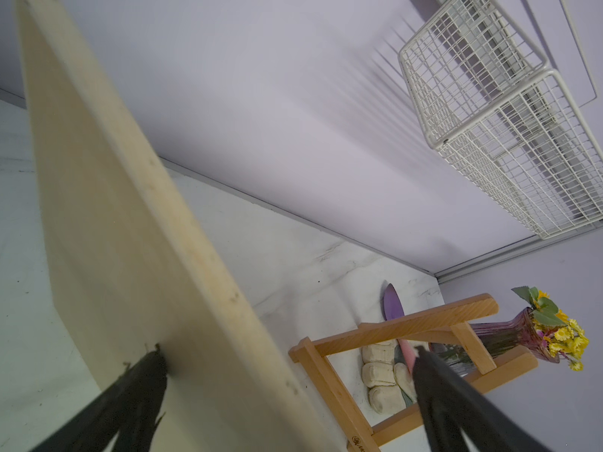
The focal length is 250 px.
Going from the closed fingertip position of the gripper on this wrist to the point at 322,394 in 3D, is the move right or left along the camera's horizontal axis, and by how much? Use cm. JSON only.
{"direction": "right", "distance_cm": 3.3}

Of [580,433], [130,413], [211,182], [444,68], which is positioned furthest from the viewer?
[580,433]

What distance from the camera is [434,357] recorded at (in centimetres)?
9.2

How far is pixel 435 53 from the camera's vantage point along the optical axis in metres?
0.309

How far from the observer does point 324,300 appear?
494mm

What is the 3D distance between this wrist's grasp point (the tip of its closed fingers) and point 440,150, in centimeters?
20.3

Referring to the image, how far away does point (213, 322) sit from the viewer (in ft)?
0.202

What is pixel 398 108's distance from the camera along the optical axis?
382 mm

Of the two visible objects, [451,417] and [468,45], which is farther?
[468,45]

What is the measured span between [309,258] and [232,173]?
0.216 m

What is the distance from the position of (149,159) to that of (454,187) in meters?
0.587

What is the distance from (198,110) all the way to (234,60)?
0.090m

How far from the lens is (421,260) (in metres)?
0.780

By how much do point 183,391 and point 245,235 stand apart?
1.190ft

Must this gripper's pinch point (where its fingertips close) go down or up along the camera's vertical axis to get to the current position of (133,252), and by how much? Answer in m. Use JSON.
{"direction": "up", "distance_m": 0.042}

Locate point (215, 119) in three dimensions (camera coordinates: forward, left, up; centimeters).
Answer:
(37.5, 12.9, 14.9)

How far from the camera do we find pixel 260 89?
344mm

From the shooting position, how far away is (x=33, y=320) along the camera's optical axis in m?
0.243

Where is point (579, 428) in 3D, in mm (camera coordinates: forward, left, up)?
(560, -590, -403)

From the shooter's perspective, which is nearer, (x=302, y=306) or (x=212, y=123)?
(x=212, y=123)

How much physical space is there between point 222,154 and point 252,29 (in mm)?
186

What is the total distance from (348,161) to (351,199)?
0.103 metres

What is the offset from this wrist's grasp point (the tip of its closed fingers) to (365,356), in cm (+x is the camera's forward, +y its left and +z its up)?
(39.5, -12.4, -18.3)

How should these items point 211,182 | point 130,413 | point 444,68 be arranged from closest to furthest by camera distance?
point 130,413 → point 444,68 → point 211,182

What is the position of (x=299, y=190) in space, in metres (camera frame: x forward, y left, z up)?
(0.508, 0.005, 0.066)

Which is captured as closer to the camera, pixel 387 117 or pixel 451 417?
pixel 451 417

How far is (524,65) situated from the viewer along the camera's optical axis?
0.303 meters
